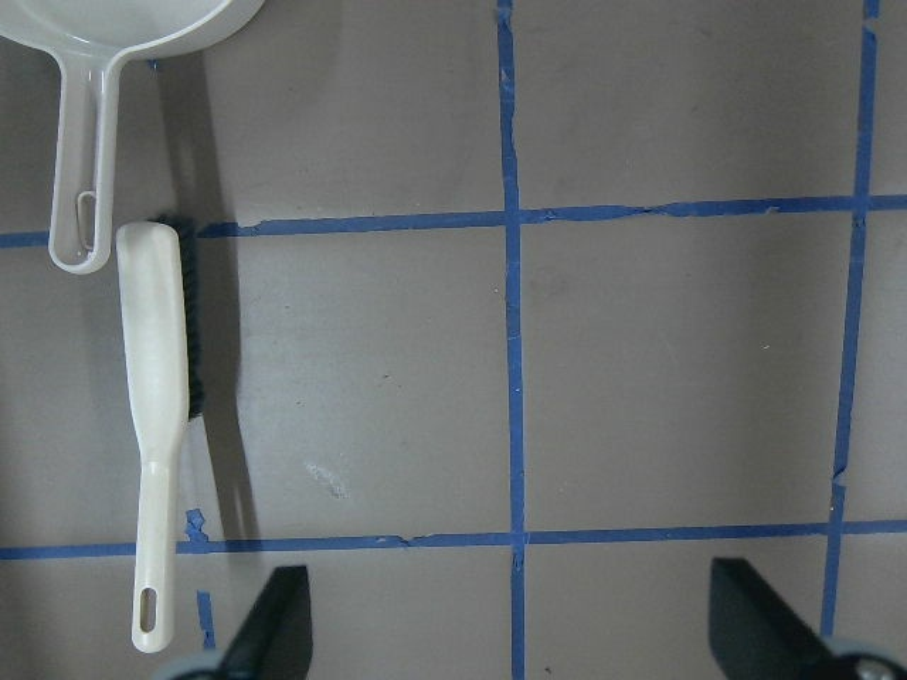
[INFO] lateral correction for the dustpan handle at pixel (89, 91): left
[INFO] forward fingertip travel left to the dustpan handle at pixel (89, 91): 24.9cm
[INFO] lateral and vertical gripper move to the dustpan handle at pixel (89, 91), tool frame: 23.0cm to the left, 17.9cm up
